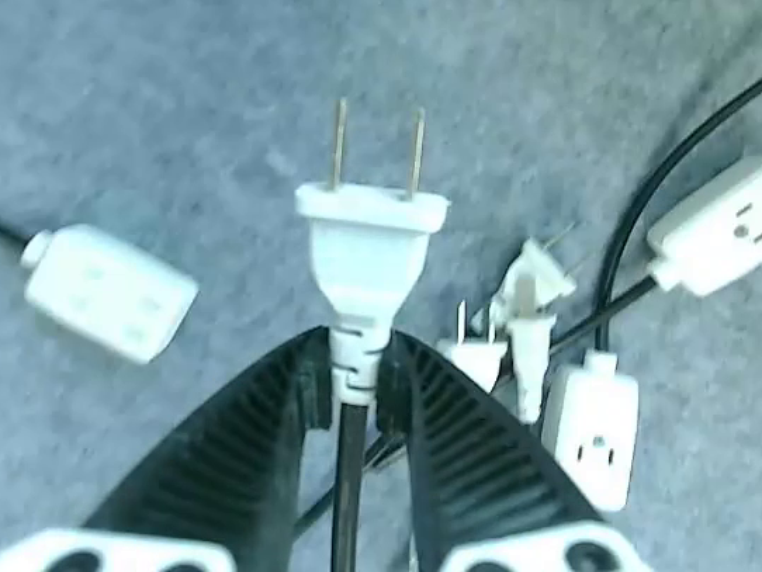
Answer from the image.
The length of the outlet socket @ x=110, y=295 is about 62 mm.
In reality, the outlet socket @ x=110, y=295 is 37 mm wide.
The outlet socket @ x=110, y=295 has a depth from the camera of 235 mm.
